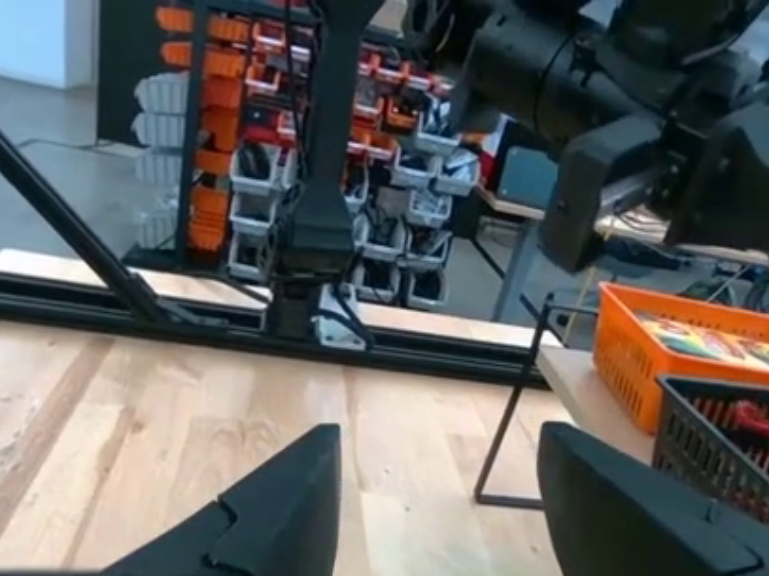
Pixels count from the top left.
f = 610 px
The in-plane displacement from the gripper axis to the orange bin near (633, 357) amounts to 14.0 cm to the right and 7.9 cm down.
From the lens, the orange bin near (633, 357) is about 36.2 cm away.
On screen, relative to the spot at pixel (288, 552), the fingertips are higher.
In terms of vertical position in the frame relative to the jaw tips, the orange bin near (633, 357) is further up.
